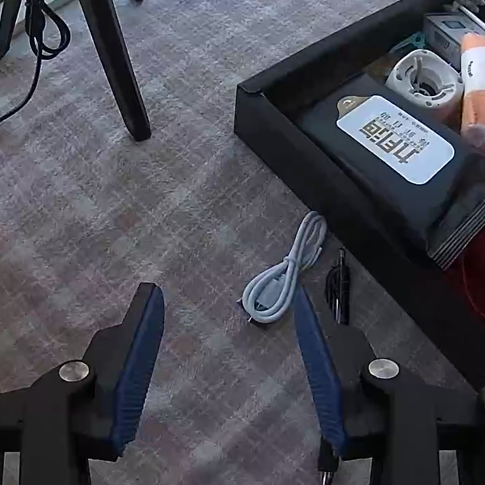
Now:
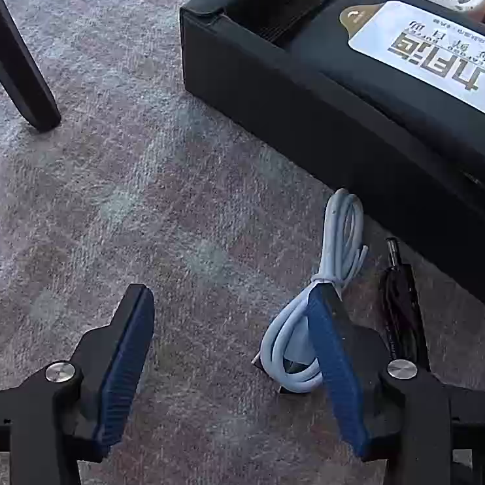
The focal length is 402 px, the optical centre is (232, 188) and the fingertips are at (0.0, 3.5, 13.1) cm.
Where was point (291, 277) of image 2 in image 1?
[272, 258]
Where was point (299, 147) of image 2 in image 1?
[294, 182]
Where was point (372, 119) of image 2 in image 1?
[335, 174]
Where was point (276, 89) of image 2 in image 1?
[284, 145]
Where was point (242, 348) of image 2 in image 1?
[233, 292]
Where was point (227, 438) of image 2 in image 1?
[211, 345]
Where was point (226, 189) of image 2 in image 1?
[246, 199]
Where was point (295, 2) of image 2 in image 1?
[314, 87]
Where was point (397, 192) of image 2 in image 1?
[348, 220]
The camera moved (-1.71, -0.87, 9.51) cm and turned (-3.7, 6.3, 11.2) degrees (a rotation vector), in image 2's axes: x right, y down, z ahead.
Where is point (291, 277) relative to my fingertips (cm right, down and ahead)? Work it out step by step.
Same point in image 1: (272, 258)
Lens distortion: small
Corrected for the turn = (272, 258) rotated by (3.7, -6.3, -11.2) degrees = (238, 227)
Shift in x = 238 - 291 = -53 px
Pixels from centre = 238 - 232 = 6 px
Depth = (focal length * move right - pixels from centre * move ahead) / shift = (402 * (-1.71) - 6 * 9.51) / (-53) = (-687.42 - 57.06) / (-53) = -744.48 / (-53) = 14.0 cm
Right of the camera = (x - centre x) * depth / focal length = (291 - 232) * 14.0 / 402 = 2.1 cm
Down from the camera = (y - centre y) * depth / focal length = (277 - 188) * 14.0 / 402 = 3.1 cm
Offset = (right, down, depth) - fingertips = (2.1, 3.1, 14.0) - (0.0, 3.5, 13.1) = (2.1, -0.4, 0.9) cm
Would closing now pinch that exact spot? maybe
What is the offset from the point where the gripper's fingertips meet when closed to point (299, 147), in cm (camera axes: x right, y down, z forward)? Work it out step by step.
Same point in image 1: (294, 182)
Lens distortion: small
Corrected for the turn = (294, 182) rotated by (3.7, -6.3, -11.2) degrees = (245, 149)
Shift in x = 245 - 299 = -54 px
Pixels from centre = 245 - 232 = 13 px
Depth = (focal length * move right - pixels from centre * move ahead) / shift = (402 * (-1.71) - 13 * 9.51) / (-54) = (-687.42 - 123.63) / (-54) = -811.05 / (-54) = 15.0 cm
Right of the camera = (x - centre x) * depth / focal length = (299 - 232) * 15.0 / 402 = 2.5 cm
Down from the camera = (y - centre y) * depth / focal length = (147 - 188) * 15.0 / 402 = -1.5 cm
Offset = (right, down, depth) - fingertips = (2.5, -1.5, 15.0) - (0.0, 3.5, 13.1) = (2.5, -5.0, 1.9) cm
Would closing now pinch that exact spot? no
